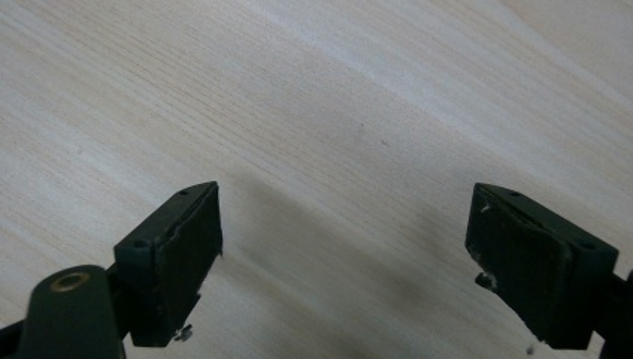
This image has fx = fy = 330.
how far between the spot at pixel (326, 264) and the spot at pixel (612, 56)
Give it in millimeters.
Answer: Looks like 131 mm.
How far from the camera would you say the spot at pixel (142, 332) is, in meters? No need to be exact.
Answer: The spot at pixel (142, 332) sits about 0.06 m away.
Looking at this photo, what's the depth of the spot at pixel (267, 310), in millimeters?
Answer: I'd estimate 112 mm.
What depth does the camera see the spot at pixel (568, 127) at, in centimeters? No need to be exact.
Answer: Roughly 12 cm.
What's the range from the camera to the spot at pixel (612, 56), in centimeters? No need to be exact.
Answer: The depth is 12 cm.
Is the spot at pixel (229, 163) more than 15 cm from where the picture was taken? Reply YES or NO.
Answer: NO
